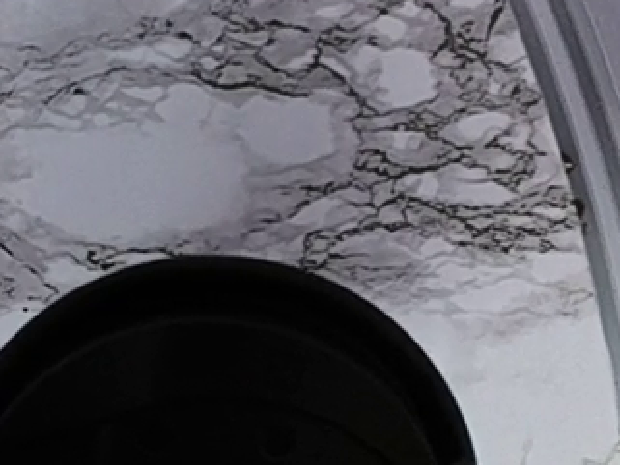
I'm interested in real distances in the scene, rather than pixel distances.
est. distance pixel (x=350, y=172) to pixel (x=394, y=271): 3.5 centimetres.
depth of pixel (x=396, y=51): 22.4 centimetres.
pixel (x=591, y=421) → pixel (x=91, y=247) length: 18.5 centimetres.
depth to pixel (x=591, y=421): 22.2 centimetres.
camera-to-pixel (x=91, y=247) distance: 20.6 centimetres.
